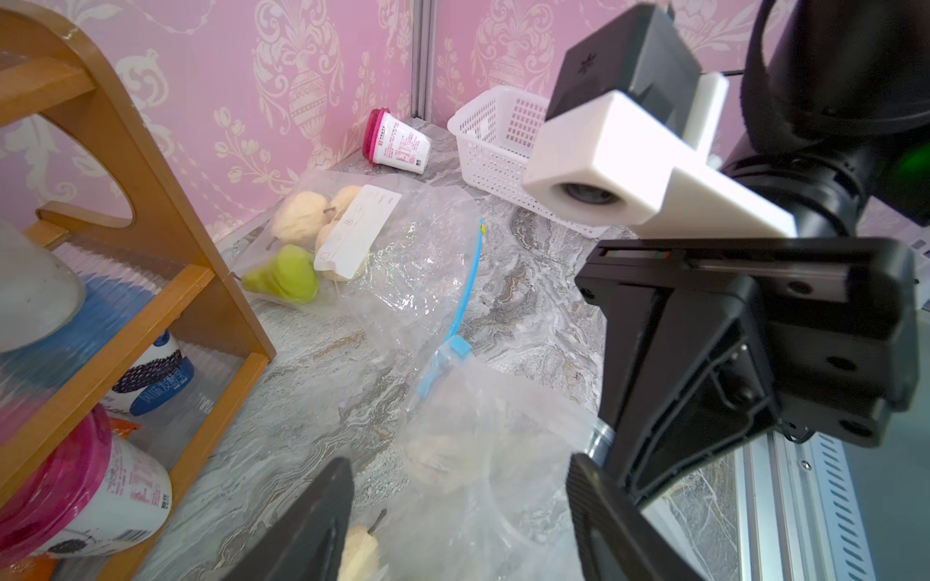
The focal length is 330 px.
- Which way, left or right, should a helper shove the pear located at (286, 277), as seen by the camera, so the gap between it and the gripper shrinks?
A) right
B) left
- A) right
- If this image were displayed mirrored, would the pear show up on the right or left half?
A) left
B) right
- B) right
